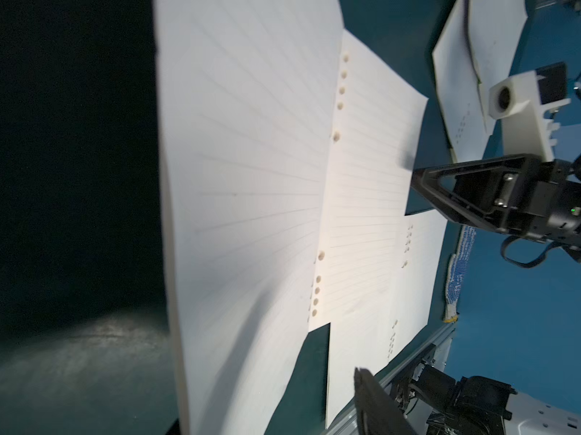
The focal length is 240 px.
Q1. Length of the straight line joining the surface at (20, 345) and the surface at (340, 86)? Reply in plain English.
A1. It's about 8 inches.

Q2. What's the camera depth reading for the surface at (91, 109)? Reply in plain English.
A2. Around 4 inches.

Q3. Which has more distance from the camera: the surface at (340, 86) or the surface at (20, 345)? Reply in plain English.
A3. Probably the surface at (340, 86).

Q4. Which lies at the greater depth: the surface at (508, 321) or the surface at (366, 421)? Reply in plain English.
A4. The surface at (508, 321).

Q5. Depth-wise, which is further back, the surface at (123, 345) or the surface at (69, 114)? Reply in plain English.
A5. The surface at (123, 345) is further.

